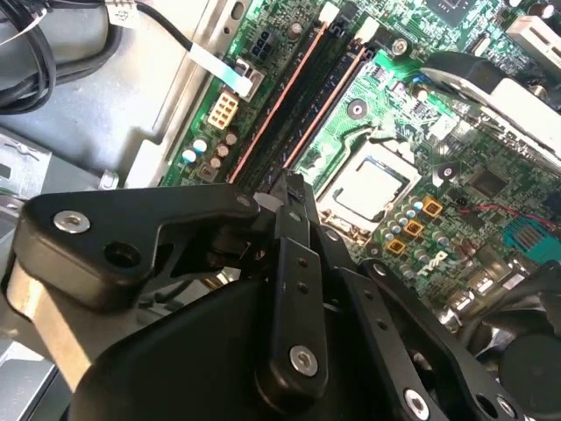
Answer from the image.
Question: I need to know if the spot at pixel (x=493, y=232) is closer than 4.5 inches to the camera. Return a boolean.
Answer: false

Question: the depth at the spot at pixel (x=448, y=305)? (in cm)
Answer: Looks like 28.1 centimetres.

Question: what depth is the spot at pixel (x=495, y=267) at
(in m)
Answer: Its depth is about 0.254 metres.

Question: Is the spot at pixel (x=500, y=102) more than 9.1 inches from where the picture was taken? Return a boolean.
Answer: false

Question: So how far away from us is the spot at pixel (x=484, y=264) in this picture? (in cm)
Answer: Roughly 25.9 centimetres from the viewpoint.

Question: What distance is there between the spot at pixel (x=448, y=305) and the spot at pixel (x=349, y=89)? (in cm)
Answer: Just about 19.6 centimetres.

